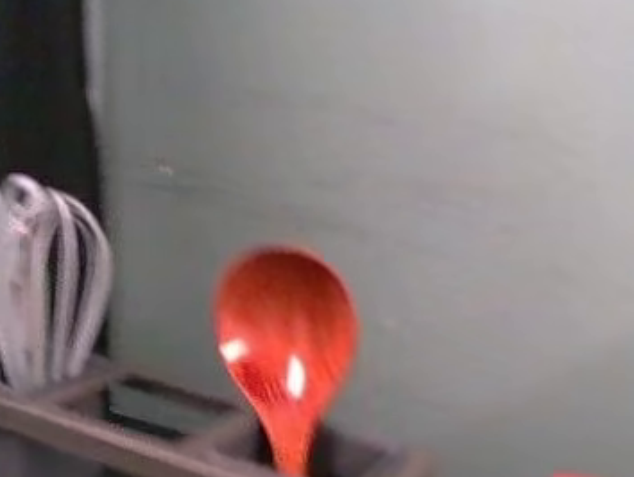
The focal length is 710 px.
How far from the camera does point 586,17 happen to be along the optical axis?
2.290 ft

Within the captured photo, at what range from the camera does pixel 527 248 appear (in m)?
0.76

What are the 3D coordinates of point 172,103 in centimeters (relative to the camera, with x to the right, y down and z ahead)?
(-17.6, -16.7, 92.2)

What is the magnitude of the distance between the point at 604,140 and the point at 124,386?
563mm

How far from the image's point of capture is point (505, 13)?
732mm

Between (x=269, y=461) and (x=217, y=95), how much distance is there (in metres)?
0.66

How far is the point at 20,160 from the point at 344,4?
43.7 centimetres

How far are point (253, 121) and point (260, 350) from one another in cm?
61.1

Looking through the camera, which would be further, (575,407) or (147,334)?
(147,334)

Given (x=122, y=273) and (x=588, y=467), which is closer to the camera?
(x=588, y=467)

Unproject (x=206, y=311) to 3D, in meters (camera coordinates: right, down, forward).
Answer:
(-0.142, 0.097, 0.949)

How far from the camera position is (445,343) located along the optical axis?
2.672 ft

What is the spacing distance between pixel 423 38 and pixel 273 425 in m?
0.58

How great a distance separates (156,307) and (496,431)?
0.48m

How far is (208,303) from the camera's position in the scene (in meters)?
0.95

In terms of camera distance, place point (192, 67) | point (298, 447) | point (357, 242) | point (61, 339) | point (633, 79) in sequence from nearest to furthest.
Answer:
point (298, 447) < point (61, 339) < point (633, 79) < point (357, 242) < point (192, 67)

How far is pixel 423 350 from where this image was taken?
0.83m

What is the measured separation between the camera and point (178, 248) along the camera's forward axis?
95.2 cm

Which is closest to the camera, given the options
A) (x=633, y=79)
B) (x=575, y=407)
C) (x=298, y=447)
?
(x=298, y=447)

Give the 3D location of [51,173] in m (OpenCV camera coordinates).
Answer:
(-0.325, -0.079, 0.928)

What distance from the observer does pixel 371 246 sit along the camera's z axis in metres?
0.84

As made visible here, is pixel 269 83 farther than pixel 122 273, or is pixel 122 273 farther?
pixel 122 273

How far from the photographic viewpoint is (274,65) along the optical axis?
0.85m
